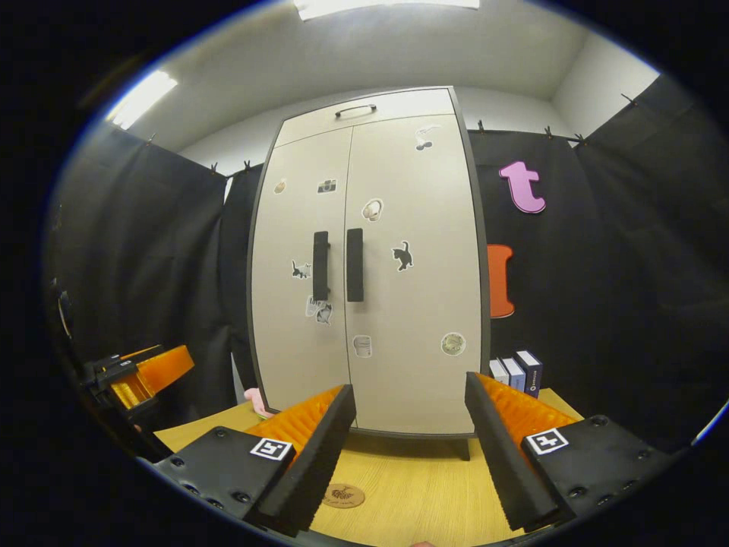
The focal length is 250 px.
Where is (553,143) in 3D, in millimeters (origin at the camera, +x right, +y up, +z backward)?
(921, 779, -780)

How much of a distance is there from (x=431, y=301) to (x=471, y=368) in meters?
0.168

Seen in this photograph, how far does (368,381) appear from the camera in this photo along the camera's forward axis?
44.3 centimetres

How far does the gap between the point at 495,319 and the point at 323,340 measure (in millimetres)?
683

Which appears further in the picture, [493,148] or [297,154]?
[493,148]

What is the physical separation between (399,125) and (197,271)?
3.474 feet

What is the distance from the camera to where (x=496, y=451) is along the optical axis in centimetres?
6.1

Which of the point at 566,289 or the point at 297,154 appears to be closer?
the point at 297,154

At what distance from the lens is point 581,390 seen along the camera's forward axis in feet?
2.031

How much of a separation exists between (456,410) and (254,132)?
210.7cm

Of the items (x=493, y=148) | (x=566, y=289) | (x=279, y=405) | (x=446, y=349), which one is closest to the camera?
(x=446, y=349)

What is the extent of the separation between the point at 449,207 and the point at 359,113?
1.379 feet

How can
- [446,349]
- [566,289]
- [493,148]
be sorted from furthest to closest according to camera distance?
[493,148]
[566,289]
[446,349]

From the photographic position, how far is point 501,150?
2.932 ft

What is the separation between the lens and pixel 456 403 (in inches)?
15.42

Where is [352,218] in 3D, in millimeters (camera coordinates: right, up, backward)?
(-26, 128, -489)

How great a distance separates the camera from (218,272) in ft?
3.580

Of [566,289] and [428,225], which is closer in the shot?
[428,225]

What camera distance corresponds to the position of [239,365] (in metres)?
1.046

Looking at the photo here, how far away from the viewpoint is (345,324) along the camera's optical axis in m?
0.466

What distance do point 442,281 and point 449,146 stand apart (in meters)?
0.348

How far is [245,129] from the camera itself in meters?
1.409

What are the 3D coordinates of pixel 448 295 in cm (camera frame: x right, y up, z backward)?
(15.2, -4.5, -42.1)
